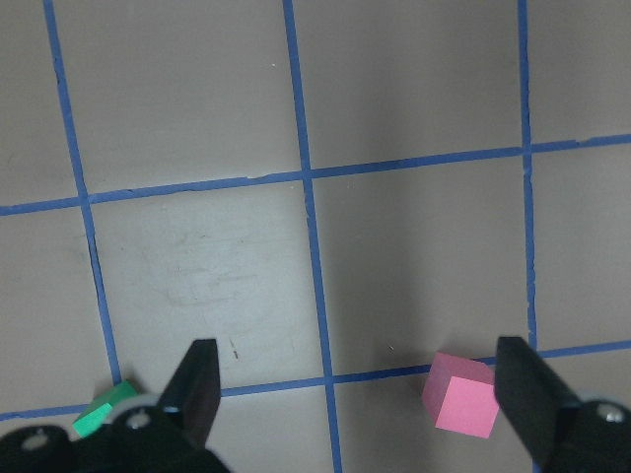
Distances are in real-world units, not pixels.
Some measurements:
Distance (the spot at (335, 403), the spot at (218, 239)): 233mm.
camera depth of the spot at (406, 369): 533mm.
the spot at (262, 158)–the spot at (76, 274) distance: 239mm.
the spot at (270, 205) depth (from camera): 494mm.
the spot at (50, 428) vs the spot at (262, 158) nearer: The spot at (50, 428).
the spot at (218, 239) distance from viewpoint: 499mm.
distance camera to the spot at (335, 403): 537mm.
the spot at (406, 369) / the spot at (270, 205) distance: 244mm.
